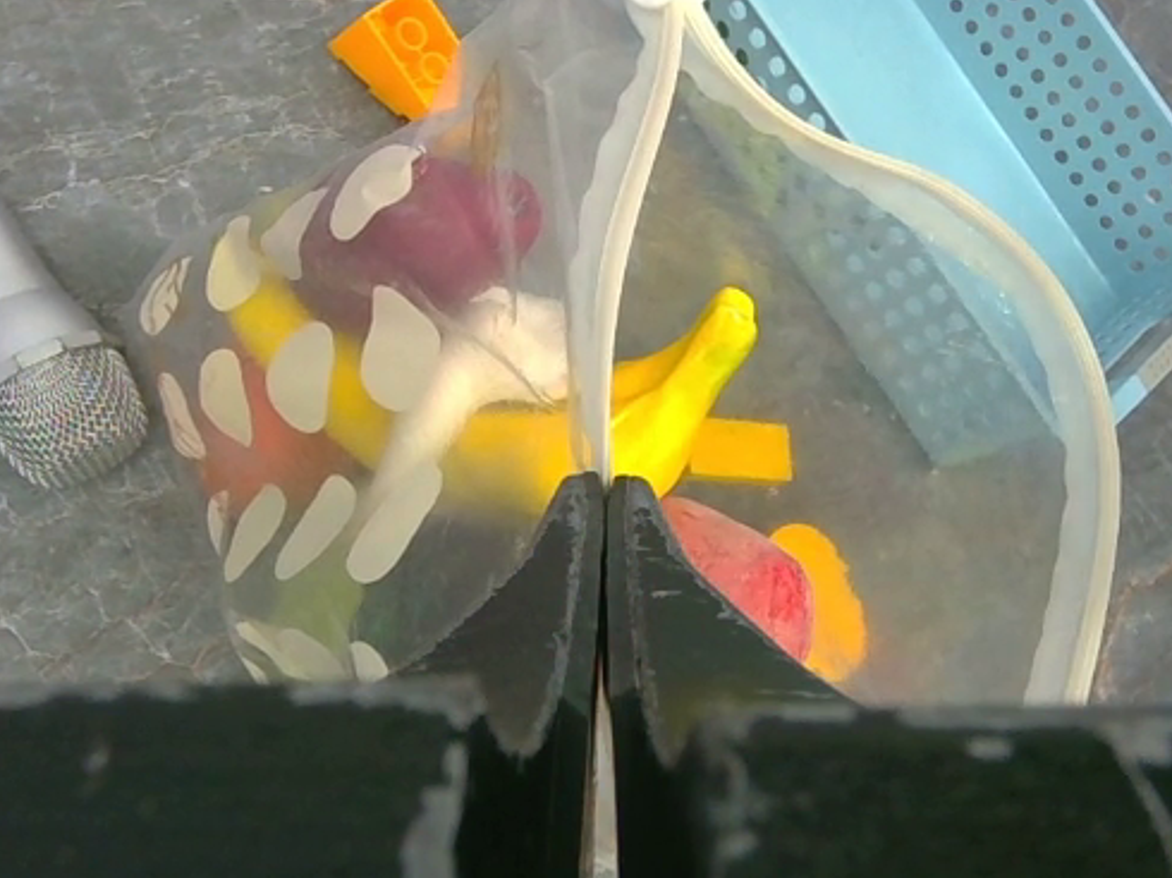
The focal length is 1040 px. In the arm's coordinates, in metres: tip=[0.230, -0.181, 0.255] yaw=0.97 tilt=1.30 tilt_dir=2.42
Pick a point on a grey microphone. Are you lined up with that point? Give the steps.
Grey microphone: at (58, 417)
Going straight down, the gripper lands at: (325, 678)
Gap right in the picture ≈ -0.092 m
Gap up in the picture ≈ 0.067 m
Picture right, in the arm's axes = (cos(yaw), sin(yaw)) = (cos(0.97), sin(0.97)) = (0.565, 0.825)
Picture up, in the arm's axes = (-sin(yaw), cos(yaw)) = (-0.825, 0.565)
Move = gap right * picture right + gap up * picture up = -0.092 * (0.565, 0.825) + 0.067 * (-0.825, 0.565) = (-0.107, -0.038) m
Goal = tip + move = (0.230, -0.181) + (-0.107, -0.038) = (0.123, -0.219) m
Distance to move = sqrt((-0.107)^2 + (-0.038)^2) = 0.114 m
Lined up (within 0.02 m)? 0.114 >= 0.02, so no
